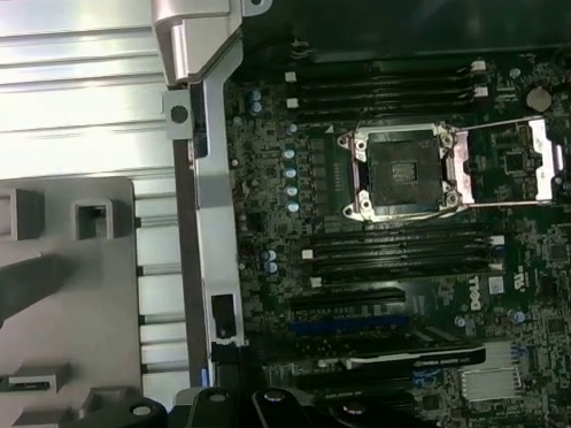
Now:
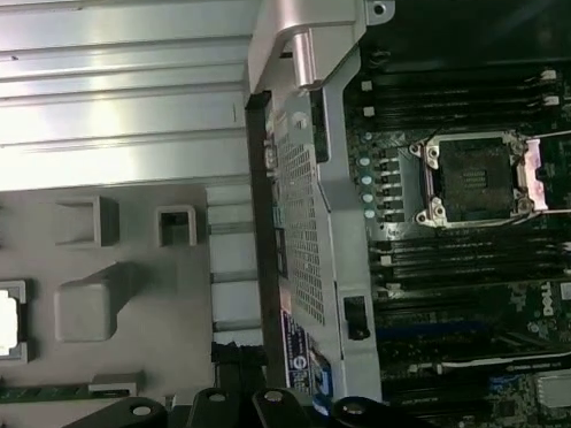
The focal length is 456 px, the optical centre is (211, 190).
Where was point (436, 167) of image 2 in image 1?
[363, 159]
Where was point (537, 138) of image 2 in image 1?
[465, 130]
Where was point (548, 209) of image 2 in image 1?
[476, 203]
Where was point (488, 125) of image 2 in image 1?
[420, 117]
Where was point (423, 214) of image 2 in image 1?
[350, 207]
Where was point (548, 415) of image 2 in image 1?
[472, 409]
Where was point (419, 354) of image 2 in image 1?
[328, 350]
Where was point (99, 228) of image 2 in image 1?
[15, 221]
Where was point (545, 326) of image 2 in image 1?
[472, 320]
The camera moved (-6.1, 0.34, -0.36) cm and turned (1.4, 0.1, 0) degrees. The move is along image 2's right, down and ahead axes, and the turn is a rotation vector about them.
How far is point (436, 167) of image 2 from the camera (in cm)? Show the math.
Same point in image 1: (363, 159)
Lens distortion: small
Without the rotation = (363, 159) rotated by (-1.4, -0.1, 0) degrees = (362, 170)
Disparity in x = 362 - 436 = -74 px
Pixels from centre = 362 - 211 = 151 px
Depth = (focal length × move right - pixels from centre × move ahead) / disparity = (456 × (-6.1) - 151 × (-0.36)) / (-74) = (-2781.6 - (-54.36)) / (-74) = -2727.24 / (-74) = 36.9 cm
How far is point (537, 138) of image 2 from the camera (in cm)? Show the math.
Same point in image 1: (465, 130)
Lens distortion: small
Without the rotation = (465, 130) rotated by (-1.4, -0.1, 0) degrees = (463, 141)
Disparity in x = 463 - 537 = -74 px
Pixels from centre = 463 - 211 = 252 px
Depth = (focal length × move right - pixels from centre × move ahead) / disparity = (456 × (-6.1) - 252 × (-0.36)) / (-74) = (-2781.6 - (-90.72)) / (-74) = -2690.88 / (-74) = 36.4 cm
